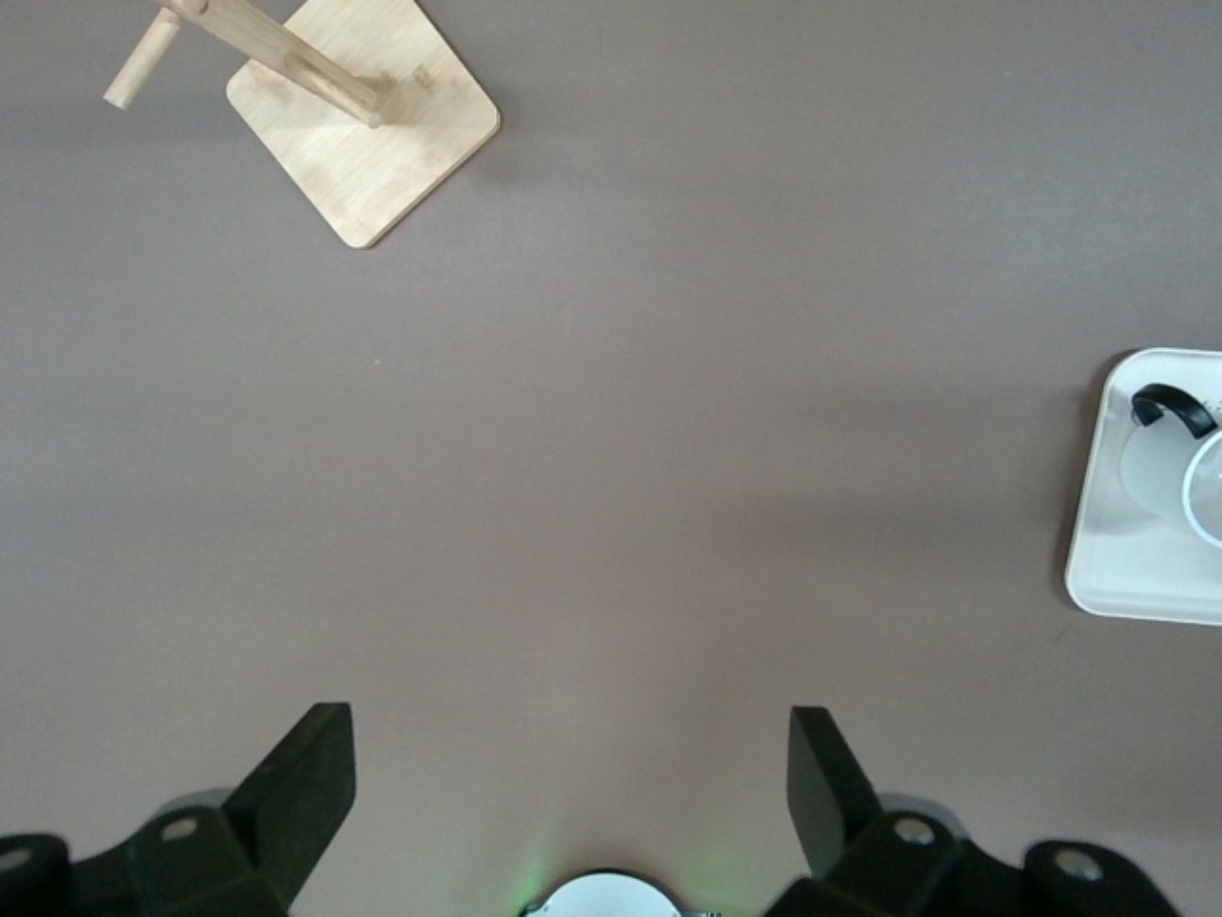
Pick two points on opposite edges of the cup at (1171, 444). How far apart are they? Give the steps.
Real span ≈ 10.1 cm
Opposite edges: (1171, 386), (1171, 524)
Apparent span = 524 − 386 = 138 px
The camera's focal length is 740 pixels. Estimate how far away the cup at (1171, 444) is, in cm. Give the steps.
Distance = focal length × real span ÷ apparent span = 740 × 10.1 ÷ 138 = 54.2 cm
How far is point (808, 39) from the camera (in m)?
0.55
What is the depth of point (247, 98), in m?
0.58
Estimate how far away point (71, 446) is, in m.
0.66
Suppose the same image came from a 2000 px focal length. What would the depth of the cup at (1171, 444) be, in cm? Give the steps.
Distance = focal length × real span ÷ apparent span = 2000 × 10.1 ÷ 138 = 146.4 cm
